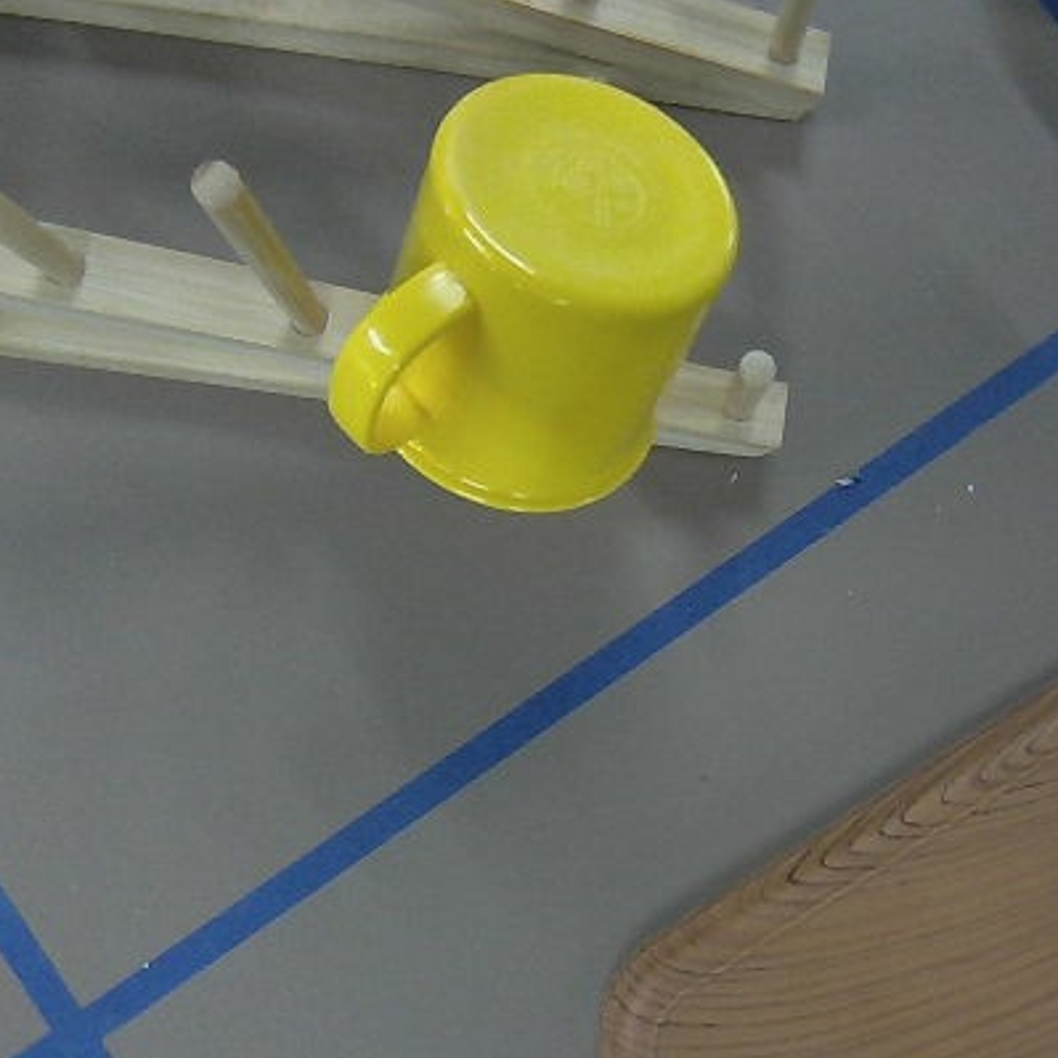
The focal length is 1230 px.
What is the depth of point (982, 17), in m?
0.361
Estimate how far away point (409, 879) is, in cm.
34.3
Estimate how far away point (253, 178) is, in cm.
35.4
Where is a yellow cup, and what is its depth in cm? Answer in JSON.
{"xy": [568, 250], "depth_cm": 24.1}
